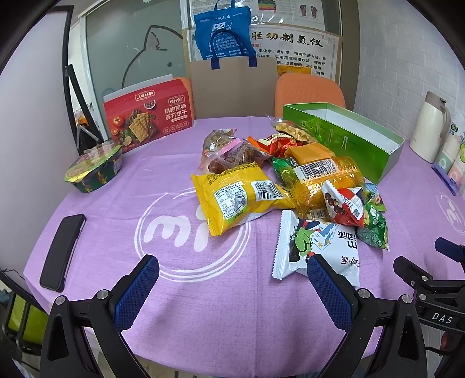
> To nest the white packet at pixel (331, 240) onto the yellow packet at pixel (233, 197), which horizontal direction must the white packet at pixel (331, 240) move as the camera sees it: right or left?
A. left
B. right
A
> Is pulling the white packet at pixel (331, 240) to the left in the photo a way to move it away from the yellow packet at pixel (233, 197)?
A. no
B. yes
A
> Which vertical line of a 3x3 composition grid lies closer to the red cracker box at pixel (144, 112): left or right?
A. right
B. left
B
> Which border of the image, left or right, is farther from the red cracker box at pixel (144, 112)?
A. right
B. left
A
